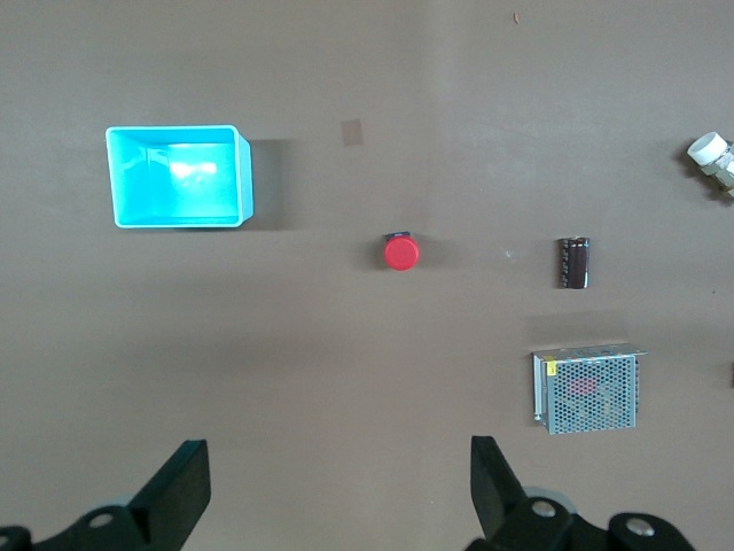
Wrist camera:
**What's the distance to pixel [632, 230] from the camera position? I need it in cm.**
55.4 cm

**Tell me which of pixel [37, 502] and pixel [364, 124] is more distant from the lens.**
pixel [37, 502]

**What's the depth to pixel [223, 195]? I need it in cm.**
55.7 cm

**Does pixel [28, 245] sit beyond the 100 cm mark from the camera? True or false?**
false

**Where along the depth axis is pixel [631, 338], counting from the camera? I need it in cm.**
57.9 cm

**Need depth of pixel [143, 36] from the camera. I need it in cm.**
52.7 cm

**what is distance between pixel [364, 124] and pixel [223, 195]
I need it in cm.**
19.7 cm

